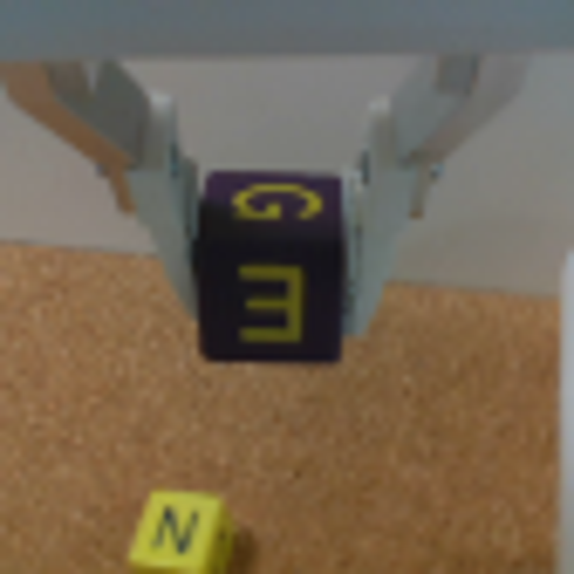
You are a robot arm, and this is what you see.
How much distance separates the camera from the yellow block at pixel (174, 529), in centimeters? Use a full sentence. Relative to the camera, the yellow block at pixel (174, 529) sits at a depth of 31.4 centimeters.
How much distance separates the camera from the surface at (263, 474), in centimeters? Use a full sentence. The surface at (263, 474) appears at a camera distance of 36.6 centimeters.
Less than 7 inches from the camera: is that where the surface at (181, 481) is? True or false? False.
